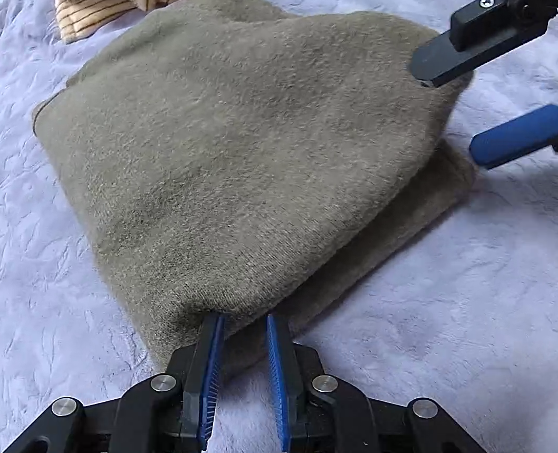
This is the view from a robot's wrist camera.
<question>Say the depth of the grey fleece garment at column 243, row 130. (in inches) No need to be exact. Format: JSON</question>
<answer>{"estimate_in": 6}</answer>
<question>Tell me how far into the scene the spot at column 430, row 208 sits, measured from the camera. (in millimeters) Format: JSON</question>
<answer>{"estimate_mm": 137}</answer>
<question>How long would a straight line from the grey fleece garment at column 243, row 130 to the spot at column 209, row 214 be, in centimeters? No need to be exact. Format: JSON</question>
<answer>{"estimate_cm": 5}</answer>
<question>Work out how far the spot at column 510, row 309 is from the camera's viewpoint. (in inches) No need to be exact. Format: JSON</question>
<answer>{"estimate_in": 4}</answer>
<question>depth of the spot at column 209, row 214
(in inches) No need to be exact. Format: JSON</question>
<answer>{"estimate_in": 5}</answer>
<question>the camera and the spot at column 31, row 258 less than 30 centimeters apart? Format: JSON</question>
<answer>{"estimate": true}</answer>
